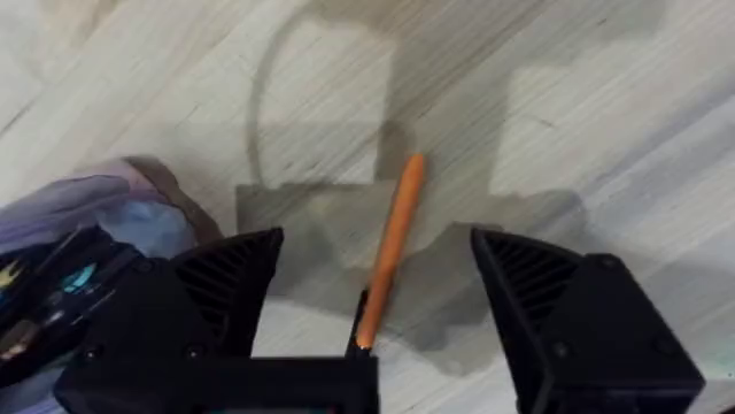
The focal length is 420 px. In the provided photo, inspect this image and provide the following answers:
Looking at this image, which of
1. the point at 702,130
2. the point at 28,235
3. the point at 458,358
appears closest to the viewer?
the point at 28,235

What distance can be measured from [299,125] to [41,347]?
0.183 m

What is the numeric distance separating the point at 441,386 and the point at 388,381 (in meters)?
0.032

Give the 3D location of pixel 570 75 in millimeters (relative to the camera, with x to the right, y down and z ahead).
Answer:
(98, -62, 208)

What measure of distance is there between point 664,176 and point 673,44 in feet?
0.212

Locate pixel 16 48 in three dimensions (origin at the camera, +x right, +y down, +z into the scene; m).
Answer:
(-0.191, -0.082, 0.226)

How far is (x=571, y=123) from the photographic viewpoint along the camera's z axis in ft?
0.700

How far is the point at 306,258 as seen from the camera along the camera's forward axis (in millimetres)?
242

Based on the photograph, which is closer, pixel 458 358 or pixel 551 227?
pixel 551 227

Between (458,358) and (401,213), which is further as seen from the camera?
(458,358)

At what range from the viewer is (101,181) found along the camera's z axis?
0.193 meters

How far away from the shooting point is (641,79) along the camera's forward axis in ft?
0.676

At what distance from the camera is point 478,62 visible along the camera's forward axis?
210 millimetres

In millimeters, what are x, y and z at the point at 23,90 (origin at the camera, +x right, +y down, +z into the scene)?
(-192, -61, 231)

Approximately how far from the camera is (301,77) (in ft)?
0.716

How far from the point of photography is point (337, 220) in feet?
0.771

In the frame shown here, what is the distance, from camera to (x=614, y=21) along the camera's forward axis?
0.201m

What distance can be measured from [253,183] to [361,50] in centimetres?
9.2

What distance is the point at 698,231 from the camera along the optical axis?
0.727ft

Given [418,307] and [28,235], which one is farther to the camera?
[418,307]

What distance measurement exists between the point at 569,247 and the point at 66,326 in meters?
0.279

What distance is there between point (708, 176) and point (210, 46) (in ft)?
0.868

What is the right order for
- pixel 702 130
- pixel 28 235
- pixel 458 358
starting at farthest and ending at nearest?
pixel 458 358
pixel 702 130
pixel 28 235
